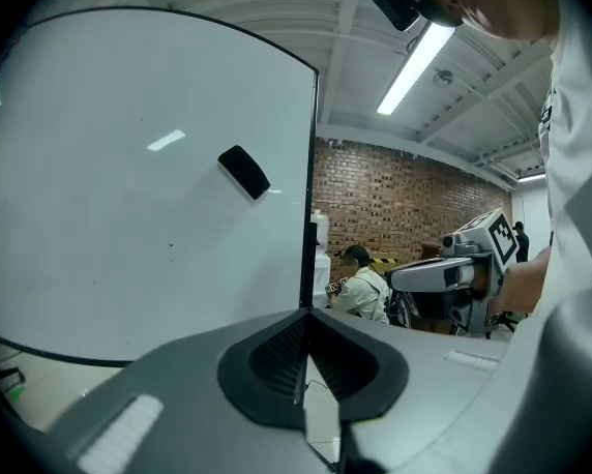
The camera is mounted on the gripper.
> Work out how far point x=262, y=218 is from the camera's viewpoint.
roughly 36.6 cm
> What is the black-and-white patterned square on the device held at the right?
A fiducial marker
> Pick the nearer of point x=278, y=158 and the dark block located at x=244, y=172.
the dark block located at x=244, y=172
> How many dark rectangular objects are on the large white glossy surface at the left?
There is one dark rectangular object on it.
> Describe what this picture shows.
A gripper camera faces a whiteboard with a black eraser-like object on it, while a person at the right holds a handheld device and others are in the background near a brick wall.
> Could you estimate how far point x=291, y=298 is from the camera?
roughly 42.8 cm
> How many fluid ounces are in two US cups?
Two US cups contain 16 US fluid ounces.
